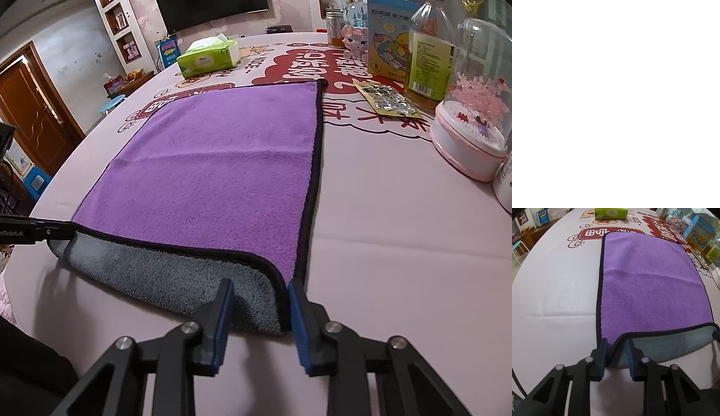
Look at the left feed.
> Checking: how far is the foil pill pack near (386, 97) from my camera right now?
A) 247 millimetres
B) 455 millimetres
A) 247 millimetres
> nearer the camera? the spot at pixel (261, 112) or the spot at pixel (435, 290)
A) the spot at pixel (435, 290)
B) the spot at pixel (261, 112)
A) the spot at pixel (435, 290)
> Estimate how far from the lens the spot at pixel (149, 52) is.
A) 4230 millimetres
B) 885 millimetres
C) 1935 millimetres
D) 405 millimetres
C) 1935 millimetres
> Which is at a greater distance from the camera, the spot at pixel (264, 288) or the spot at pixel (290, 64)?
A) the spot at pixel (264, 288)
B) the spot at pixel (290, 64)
B) the spot at pixel (290, 64)
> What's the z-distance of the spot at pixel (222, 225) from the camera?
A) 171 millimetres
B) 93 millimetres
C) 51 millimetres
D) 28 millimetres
A) 171 millimetres
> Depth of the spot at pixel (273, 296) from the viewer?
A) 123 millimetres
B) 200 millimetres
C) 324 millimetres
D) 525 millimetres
A) 123 millimetres
